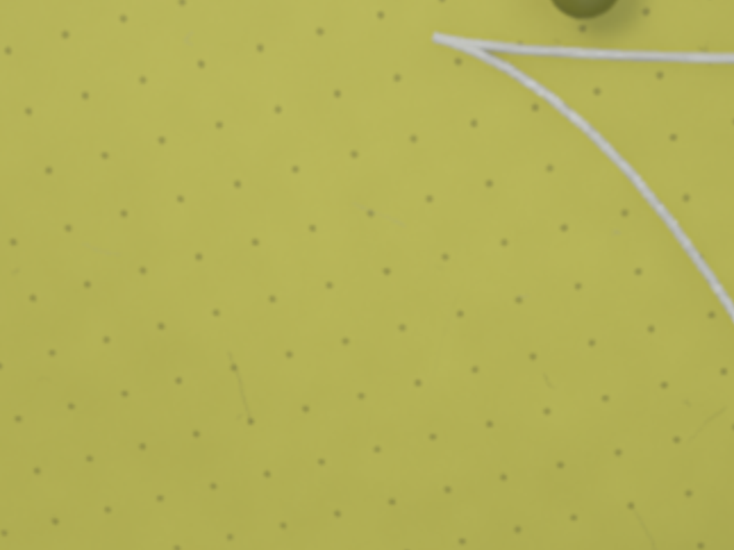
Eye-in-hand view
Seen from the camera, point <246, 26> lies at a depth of 35.8 cm.
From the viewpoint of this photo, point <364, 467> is 38.9 cm away.
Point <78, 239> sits 38.3 cm from the camera.
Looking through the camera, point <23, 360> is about 39.7 cm away.
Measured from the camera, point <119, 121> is 37.1 cm away.
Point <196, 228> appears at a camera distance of 37.6 cm.
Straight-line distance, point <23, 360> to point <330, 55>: 16.2 cm.
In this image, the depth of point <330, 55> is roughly 35.6 cm.
